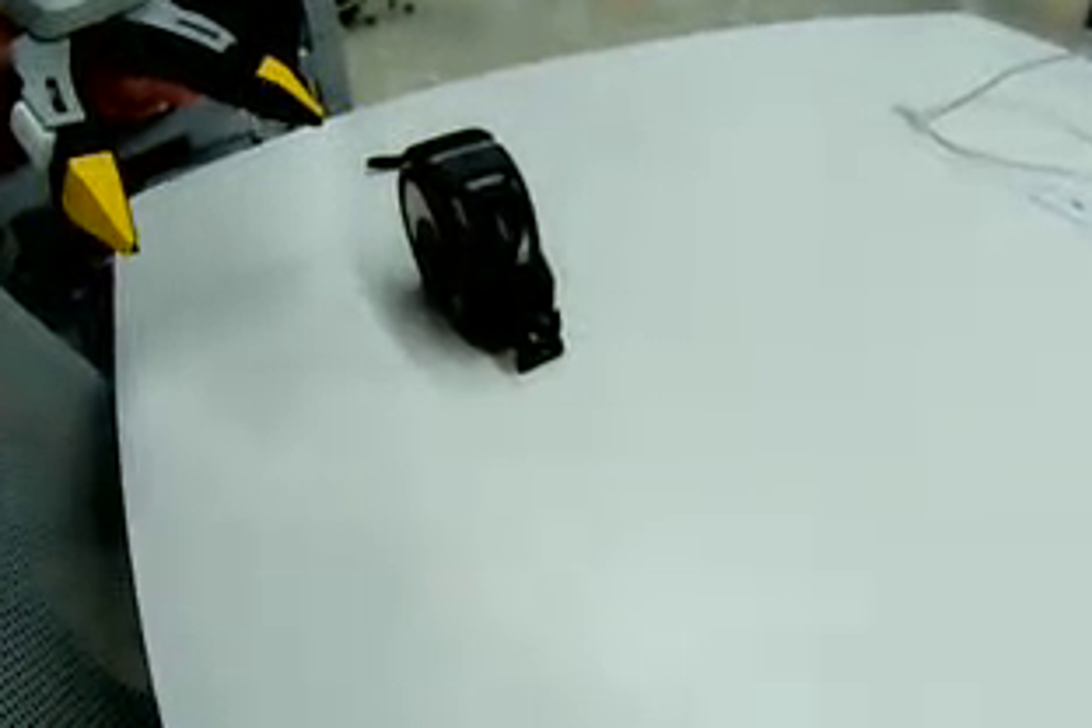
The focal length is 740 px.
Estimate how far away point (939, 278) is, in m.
0.370
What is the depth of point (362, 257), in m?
0.397
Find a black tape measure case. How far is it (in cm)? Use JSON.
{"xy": [467, 208], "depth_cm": 29.8}
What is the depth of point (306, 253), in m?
0.404
